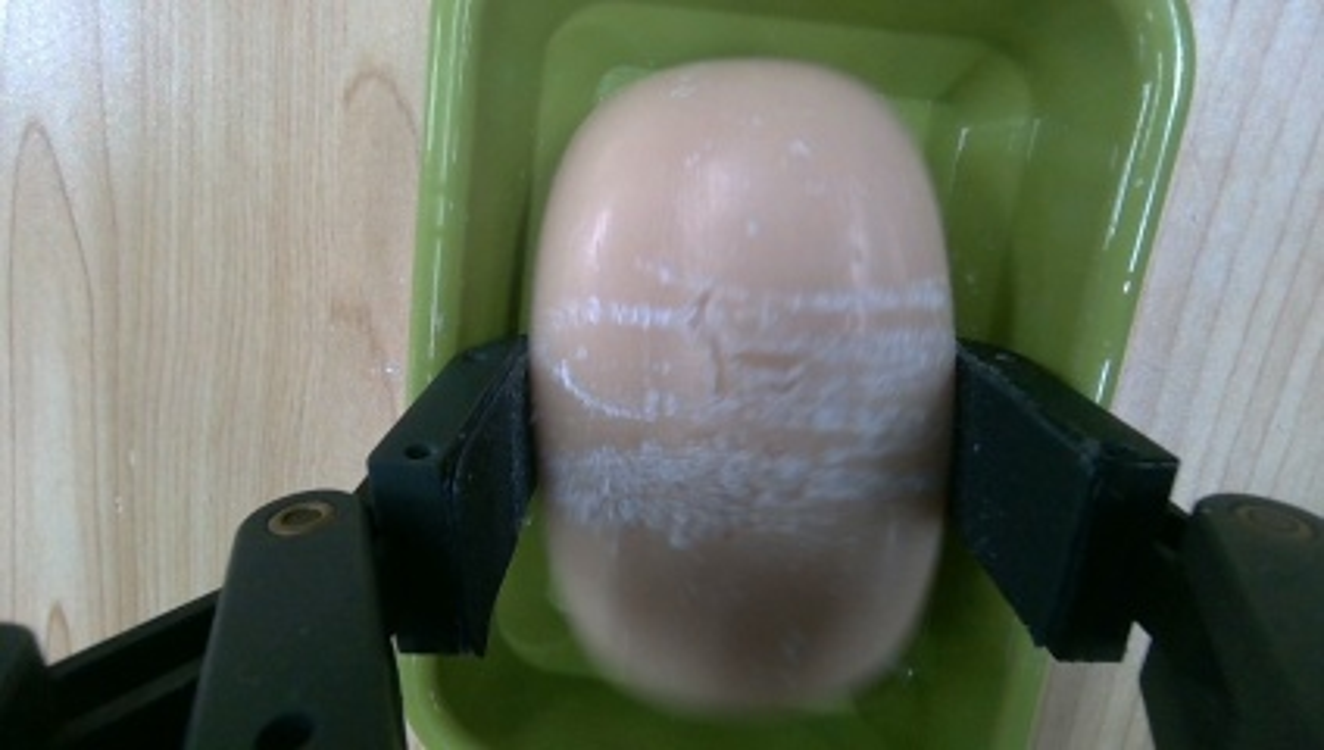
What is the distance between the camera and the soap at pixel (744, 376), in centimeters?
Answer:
Estimated at 6.9 cm.
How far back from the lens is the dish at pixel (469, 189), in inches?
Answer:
About 3.4 in.
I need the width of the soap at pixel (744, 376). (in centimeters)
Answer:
Probably around 4.6 cm.
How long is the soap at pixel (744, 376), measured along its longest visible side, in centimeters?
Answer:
It's about 7.0 cm long.
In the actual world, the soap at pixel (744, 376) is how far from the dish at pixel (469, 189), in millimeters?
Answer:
About 44 mm.
